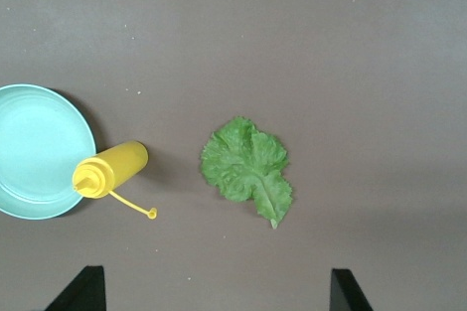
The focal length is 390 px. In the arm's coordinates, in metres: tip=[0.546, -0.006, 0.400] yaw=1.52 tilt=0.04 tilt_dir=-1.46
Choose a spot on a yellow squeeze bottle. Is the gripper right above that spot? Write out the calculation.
Yellow squeeze bottle: pixel (110, 170)
Where the gripper would land: (247, 146)
Error right in the image: about -0.149 m
Error up in the image: about -0.009 m
Image right, in the arm's axes = (cos(yaw), sin(yaw)) = (cos(1.52), sin(1.52)) = (0.051, 0.999)
Image up, in the arm's axes = (-sin(yaw), cos(yaw)) = (-0.999, 0.051)
Move = error right * image right + error up * image up = -0.149 * (0.051, 0.999) + (-0.009) * (-0.999, 0.051) = (0.001, -0.149) m
New position = tip + move = (0.546, -0.006) + (0.001, -0.149) = (0.547, -0.155) m
Distance to move = sqrt(0.001^2 + (-0.149)^2) = 0.149 m
Lined up (within 0.02 m)? 0.149 >= 0.02, so no
